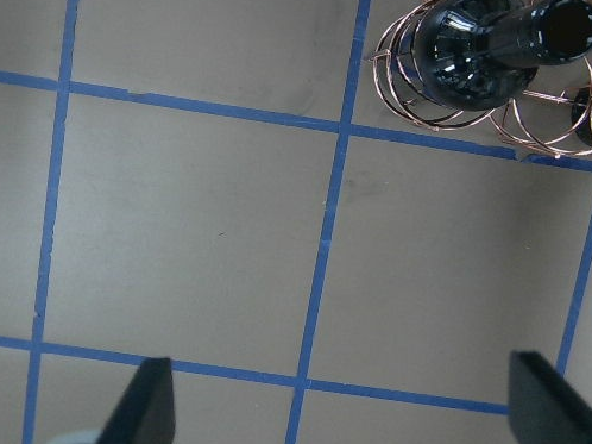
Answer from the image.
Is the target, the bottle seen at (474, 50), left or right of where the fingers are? Right
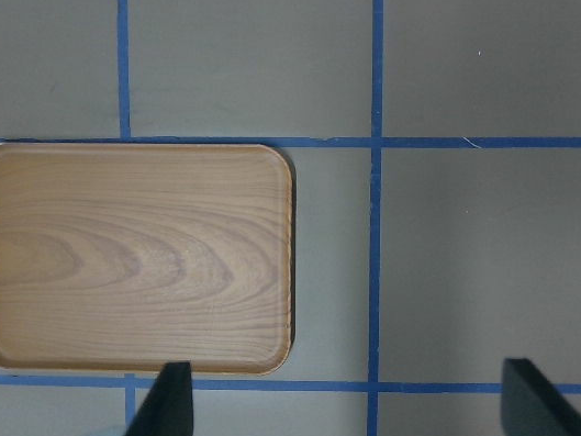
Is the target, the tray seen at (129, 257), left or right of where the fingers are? Left
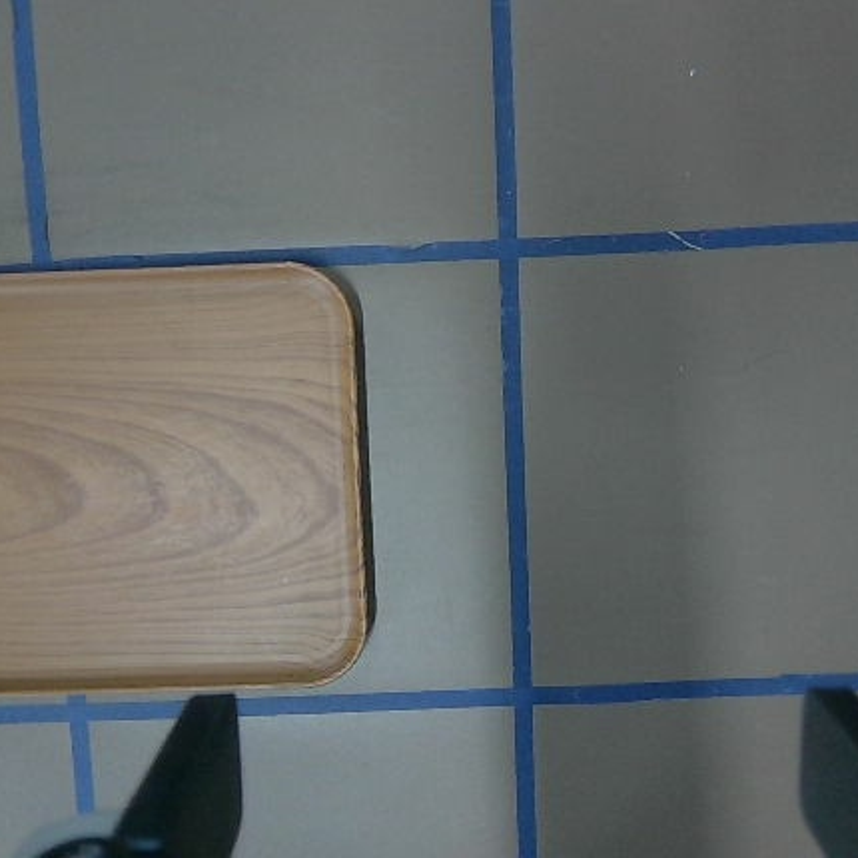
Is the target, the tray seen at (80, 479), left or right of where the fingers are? Left
